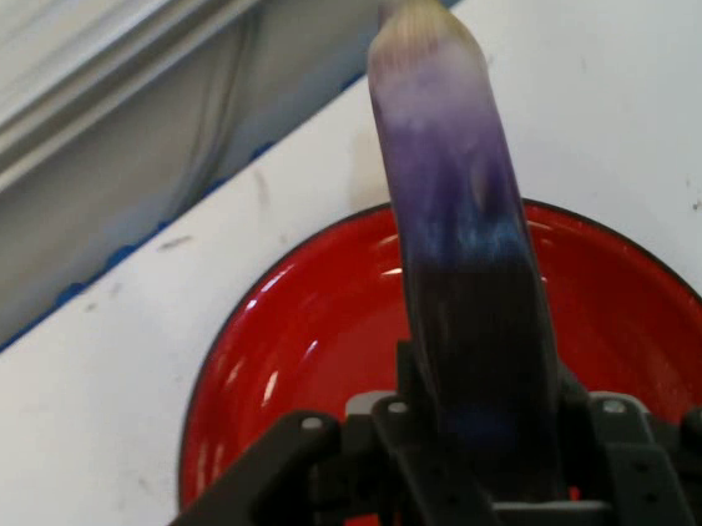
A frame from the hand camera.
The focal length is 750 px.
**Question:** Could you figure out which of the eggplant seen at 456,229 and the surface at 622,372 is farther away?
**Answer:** the surface at 622,372

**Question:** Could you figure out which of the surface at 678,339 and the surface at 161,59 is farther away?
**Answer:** the surface at 161,59

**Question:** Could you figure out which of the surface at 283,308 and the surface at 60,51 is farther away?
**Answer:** the surface at 60,51

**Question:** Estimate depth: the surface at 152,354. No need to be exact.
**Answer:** 0.38 m

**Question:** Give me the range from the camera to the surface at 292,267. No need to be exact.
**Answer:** 0.34 m

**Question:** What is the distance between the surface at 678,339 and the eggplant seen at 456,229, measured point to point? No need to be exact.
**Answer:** 0.21 m

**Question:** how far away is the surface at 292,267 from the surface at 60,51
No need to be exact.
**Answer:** 0.21 m

